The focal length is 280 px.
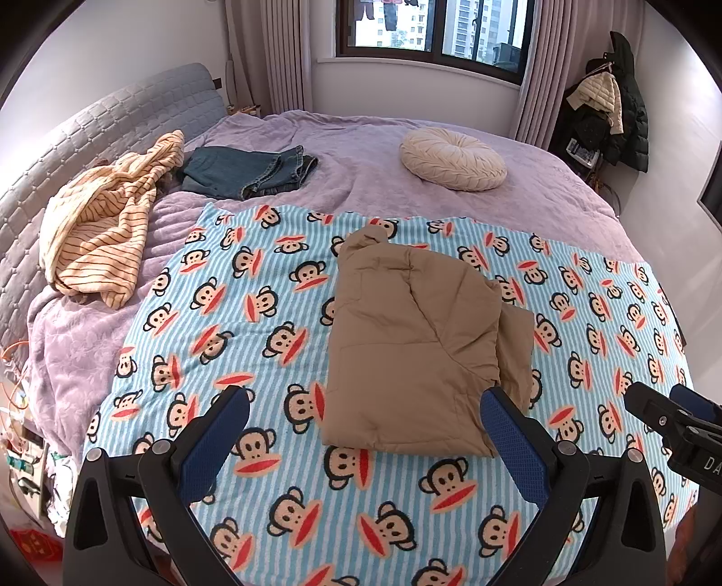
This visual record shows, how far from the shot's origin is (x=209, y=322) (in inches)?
18.92

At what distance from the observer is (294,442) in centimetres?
36.7

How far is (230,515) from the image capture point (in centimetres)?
27.9

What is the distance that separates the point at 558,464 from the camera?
0.058m

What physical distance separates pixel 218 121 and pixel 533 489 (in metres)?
1.694

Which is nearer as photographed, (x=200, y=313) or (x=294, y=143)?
(x=200, y=313)

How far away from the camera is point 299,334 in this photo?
483mm

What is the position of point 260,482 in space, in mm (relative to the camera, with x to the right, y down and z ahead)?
(-148, 250, 323)

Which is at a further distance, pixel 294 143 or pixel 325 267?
pixel 294 143

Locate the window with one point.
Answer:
(432,27)

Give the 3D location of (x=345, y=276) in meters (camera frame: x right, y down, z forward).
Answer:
(-0.030, -0.051, 0.446)

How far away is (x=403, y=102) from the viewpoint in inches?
59.98

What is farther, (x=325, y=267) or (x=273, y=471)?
(x=325, y=267)

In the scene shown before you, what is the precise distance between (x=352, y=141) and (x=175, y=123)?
33.13 inches

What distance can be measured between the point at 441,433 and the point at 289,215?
57.2cm

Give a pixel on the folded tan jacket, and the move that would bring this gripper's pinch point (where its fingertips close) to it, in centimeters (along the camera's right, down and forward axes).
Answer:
[415,347], offset (6.7, 1.5, 22.1)

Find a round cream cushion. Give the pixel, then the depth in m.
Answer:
(453, 157), 0.723 m

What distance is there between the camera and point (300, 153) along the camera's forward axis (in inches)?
33.09

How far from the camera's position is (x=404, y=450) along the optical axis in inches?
11.82

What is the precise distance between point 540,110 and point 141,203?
2.147 meters

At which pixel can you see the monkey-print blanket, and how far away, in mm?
(253,325), 489 mm
